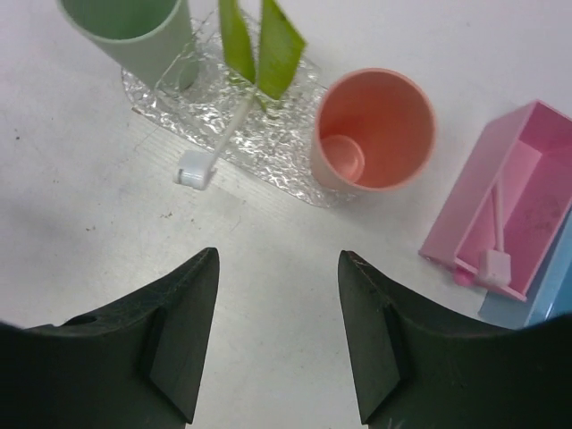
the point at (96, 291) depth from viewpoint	35.9 centimetres
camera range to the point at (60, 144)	36.0 centimetres
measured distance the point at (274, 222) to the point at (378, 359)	28.5 centimetres
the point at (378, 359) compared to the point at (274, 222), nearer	the point at (378, 359)
